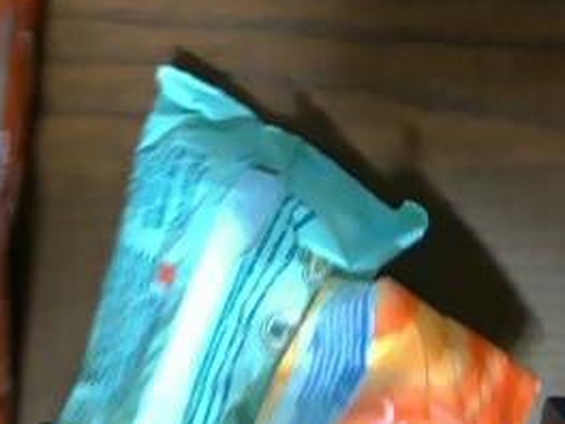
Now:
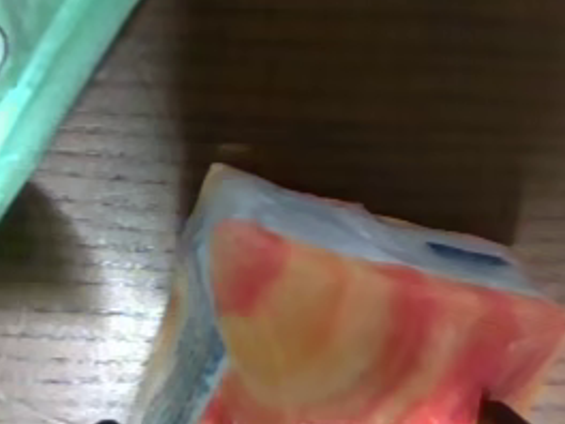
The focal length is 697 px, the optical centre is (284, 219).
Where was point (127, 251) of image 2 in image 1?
out of view
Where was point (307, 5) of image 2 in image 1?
[453, 287]
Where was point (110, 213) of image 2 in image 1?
hidden
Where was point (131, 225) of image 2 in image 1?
hidden
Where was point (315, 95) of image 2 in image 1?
hidden
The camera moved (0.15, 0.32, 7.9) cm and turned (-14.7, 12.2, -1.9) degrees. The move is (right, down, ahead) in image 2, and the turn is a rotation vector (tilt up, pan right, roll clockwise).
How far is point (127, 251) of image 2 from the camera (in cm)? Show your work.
Match in image 1: out of view, so can't triangulate
Estimated depth ≈ 11.6 cm
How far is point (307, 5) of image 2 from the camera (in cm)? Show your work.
Match in image 1: (453, 287)
Lens distortion: small
Corrected for the turn = (453, 287) rotated by (14.7, -12.2, 1.9) degrees = (302, 110)
Parallax in y = 110 - 5 = 105 px
Pixels from centre = 110 - 219 = -109 px
Depth = (focal length * move down - pixels from centre * move ahead) / parallax = (697 * 0.32 - (-109) * 7.9) / 105 = (223.04 - (-861.1)) / 105 = 1084.14 / 105 = 10.3 cm
